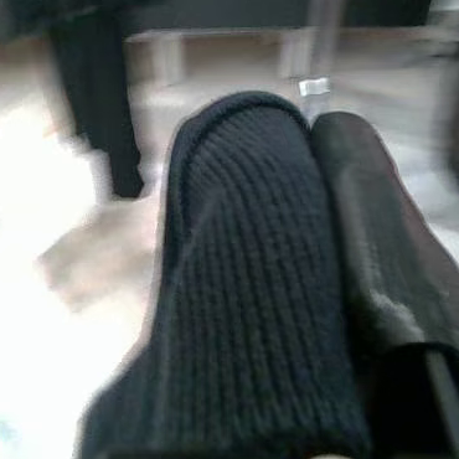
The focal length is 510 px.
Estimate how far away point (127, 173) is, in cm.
95.7
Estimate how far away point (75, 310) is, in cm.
100.8
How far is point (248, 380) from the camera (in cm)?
6.7
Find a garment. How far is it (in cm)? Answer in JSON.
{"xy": [242, 370], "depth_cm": 6.8}
